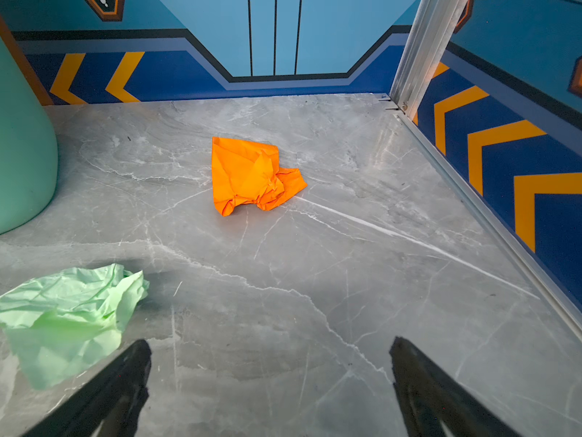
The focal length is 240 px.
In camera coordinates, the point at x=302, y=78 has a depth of 41.1 centimeters.
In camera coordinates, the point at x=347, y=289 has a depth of 19.6 centimeters.
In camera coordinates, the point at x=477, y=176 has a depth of 35.0 centimeters.
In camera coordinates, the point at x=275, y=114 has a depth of 35.0 centimeters.
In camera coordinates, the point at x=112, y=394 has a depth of 7.1 centimeters.
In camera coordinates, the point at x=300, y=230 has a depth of 22.6 centimeters.
